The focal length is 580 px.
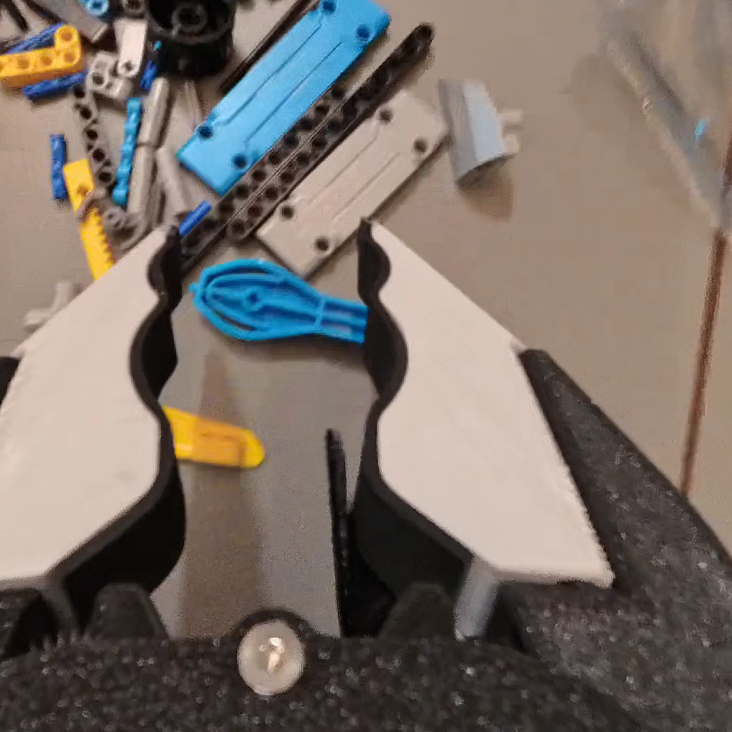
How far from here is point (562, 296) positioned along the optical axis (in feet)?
0.672

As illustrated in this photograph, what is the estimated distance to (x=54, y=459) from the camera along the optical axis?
0.235ft

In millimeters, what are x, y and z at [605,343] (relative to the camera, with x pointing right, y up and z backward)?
(76, 10, -206)

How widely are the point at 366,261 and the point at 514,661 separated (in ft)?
0.278

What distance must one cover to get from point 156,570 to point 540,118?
19.6 cm

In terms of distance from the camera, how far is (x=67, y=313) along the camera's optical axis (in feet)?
0.308

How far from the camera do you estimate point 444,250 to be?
20.0 centimetres

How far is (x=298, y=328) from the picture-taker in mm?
180

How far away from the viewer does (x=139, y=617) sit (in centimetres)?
5.9

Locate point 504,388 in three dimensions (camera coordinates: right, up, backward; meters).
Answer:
(0.019, -0.002, -0.091)

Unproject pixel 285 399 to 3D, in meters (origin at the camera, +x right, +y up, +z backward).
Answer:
(-0.027, -0.009, -0.189)

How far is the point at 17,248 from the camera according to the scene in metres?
0.176

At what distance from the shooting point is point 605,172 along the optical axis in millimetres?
210

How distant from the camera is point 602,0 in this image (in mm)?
213

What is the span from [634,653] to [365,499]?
0.030 m
